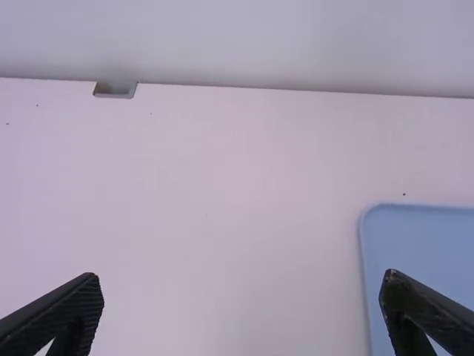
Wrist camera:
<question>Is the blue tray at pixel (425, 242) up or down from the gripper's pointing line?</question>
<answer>It's down.</answer>
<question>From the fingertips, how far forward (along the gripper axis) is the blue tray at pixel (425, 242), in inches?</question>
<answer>Looks like 7.7 inches.</answer>
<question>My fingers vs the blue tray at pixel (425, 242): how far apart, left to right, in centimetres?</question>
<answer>It comes to 21.3 centimetres right.</answer>
